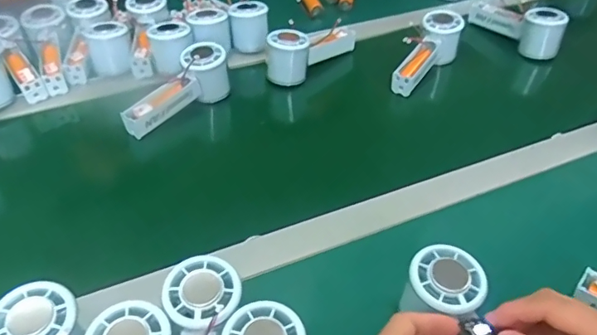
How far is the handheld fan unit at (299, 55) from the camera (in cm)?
70.3
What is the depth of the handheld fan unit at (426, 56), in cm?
69.5
